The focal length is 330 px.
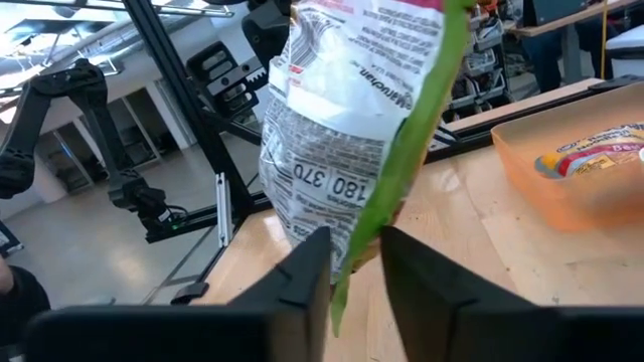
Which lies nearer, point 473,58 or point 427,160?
point 427,160

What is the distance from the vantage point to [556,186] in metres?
0.305

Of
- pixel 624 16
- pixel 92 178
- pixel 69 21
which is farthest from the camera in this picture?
pixel 92 178

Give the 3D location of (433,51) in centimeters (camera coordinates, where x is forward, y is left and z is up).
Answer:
(9.0, -3.0, 3.7)

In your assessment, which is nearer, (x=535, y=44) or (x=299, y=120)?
(x=299, y=120)

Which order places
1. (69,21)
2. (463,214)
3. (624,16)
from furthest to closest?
(69,21) > (624,16) > (463,214)

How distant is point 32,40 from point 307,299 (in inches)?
232.18

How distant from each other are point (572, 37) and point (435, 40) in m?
2.506

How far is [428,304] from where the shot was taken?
0.069 metres

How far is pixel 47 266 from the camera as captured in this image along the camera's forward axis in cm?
389.0

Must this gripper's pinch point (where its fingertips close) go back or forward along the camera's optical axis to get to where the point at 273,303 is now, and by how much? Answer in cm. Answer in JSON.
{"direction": "back", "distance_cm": 5.1}

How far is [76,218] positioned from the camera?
15.804 ft

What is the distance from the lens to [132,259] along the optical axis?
3.096 meters

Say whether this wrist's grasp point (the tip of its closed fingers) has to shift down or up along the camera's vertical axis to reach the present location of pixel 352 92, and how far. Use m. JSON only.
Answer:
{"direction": "up", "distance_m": 0.047}

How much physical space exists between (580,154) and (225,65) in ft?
1.258

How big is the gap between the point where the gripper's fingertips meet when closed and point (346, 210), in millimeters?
9

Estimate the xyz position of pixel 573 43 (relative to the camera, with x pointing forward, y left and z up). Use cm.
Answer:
(196.1, -151.6, 84.6)

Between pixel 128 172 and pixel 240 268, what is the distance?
431 mm

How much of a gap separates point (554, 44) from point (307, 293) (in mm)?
2654

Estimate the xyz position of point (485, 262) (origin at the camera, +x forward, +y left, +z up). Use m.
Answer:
(0.331, -0.165, -0.083)

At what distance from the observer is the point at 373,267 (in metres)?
0.392

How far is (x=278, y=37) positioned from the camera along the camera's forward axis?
8.74 inches

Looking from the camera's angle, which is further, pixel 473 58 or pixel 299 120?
pixel 473 58

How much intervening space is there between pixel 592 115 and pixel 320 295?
0.527m

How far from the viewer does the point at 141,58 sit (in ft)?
15.351

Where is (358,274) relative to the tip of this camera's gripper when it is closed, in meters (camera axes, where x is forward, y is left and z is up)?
(0.283, -0.031, -0.092)

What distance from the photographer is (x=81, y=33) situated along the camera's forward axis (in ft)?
14.284
